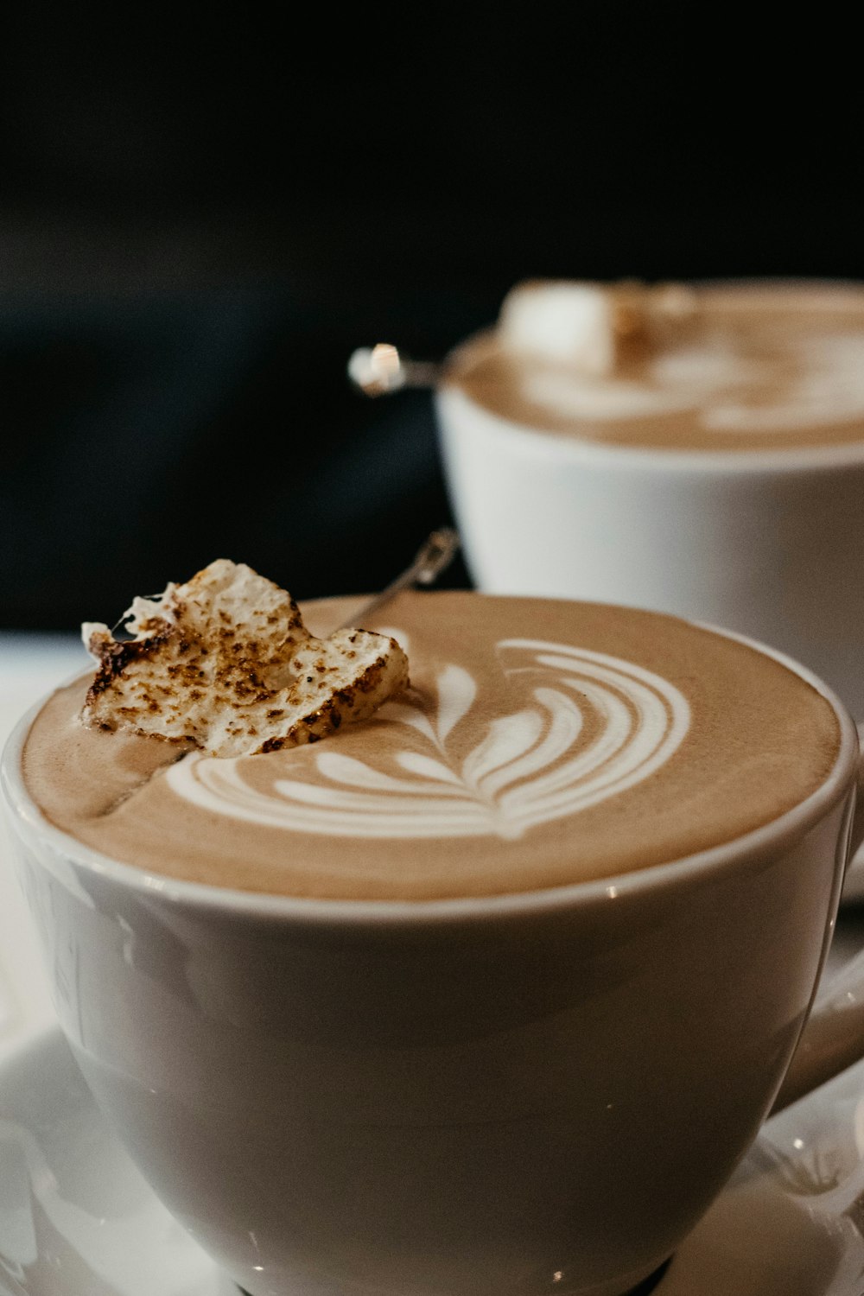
From where this photo was taken, how far away is the toasted marshmallow at (235,668)?
Answer:
27.2 cm
